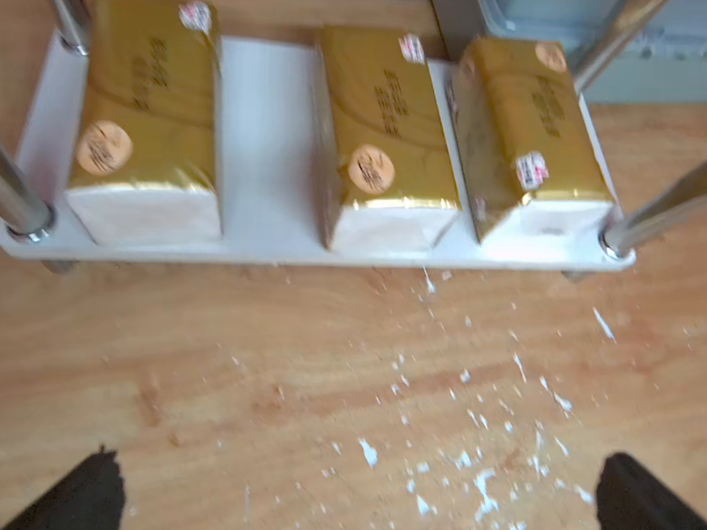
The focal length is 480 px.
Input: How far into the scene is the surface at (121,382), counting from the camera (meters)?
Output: approximately 0.364 m
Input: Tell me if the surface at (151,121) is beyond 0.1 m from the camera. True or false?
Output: true
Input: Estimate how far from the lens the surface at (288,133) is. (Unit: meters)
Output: approximately 0.395 m
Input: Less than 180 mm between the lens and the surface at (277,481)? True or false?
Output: false
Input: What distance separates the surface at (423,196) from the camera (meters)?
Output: approximately 0.312 m
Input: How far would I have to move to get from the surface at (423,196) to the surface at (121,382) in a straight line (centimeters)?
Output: approximately 25.4 cm
